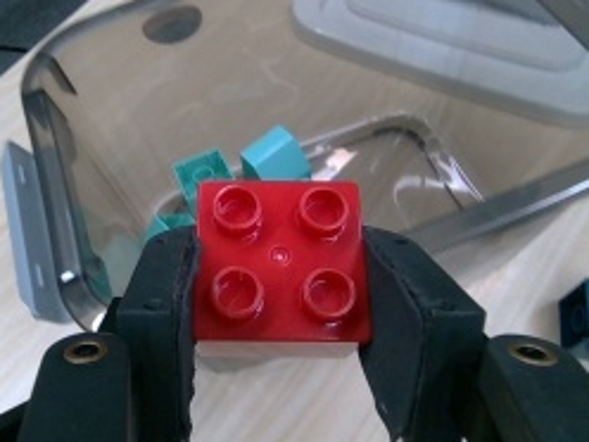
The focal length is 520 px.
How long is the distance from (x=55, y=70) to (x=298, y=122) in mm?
173

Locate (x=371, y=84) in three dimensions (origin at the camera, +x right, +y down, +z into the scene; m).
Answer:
(0.052, -0.095, 0.373)

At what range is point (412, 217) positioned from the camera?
323 millimetres

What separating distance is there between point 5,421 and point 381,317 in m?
0.061

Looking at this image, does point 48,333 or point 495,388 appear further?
point 48,333

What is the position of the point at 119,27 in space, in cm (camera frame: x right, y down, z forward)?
(-8.1, -9.0, 23.4)

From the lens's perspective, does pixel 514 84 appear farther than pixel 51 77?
Yes

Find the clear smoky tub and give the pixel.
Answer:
(74, 112)

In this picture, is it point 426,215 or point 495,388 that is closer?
point 495,388

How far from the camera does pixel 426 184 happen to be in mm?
334

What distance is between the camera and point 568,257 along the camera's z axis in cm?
30.8

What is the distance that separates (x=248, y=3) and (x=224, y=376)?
19.4 cm

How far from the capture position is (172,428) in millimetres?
75

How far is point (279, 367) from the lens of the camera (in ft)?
0.918

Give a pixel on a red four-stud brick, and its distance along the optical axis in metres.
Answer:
[279, 260], 0.103 metres

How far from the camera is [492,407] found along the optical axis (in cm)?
6.9

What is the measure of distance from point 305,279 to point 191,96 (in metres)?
0.219

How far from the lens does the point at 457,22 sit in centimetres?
31.5

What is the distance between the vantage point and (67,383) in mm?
61
